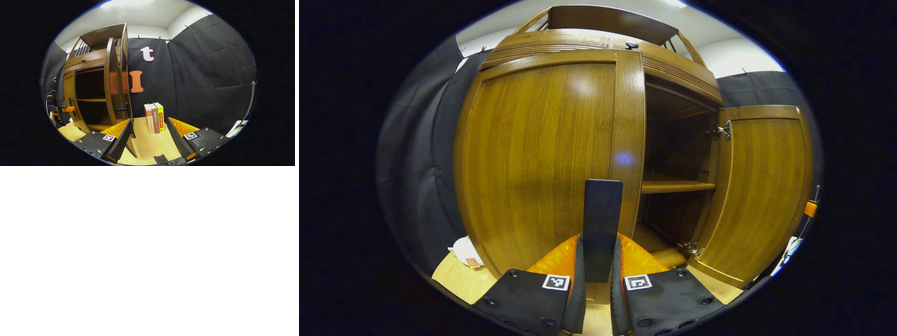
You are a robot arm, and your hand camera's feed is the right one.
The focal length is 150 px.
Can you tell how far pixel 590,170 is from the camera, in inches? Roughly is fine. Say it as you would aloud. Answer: Seven inches
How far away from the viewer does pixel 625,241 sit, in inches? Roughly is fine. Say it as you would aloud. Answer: Four inches
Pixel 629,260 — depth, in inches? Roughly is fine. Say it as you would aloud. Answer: Three inches
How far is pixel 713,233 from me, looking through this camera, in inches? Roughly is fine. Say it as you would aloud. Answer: Eleven inches
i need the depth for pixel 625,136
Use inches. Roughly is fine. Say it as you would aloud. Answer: Six inches
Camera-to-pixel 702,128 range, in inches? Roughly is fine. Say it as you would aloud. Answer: Thirteen inches
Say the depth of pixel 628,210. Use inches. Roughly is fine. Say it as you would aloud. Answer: Six inches
